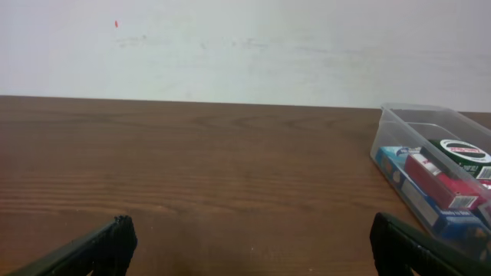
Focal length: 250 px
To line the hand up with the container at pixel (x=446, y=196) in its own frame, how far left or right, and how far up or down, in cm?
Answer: 24.3 to the right, 12.5 down
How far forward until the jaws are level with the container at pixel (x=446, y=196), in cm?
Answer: 17.0
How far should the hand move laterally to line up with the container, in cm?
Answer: 24.3 to the right
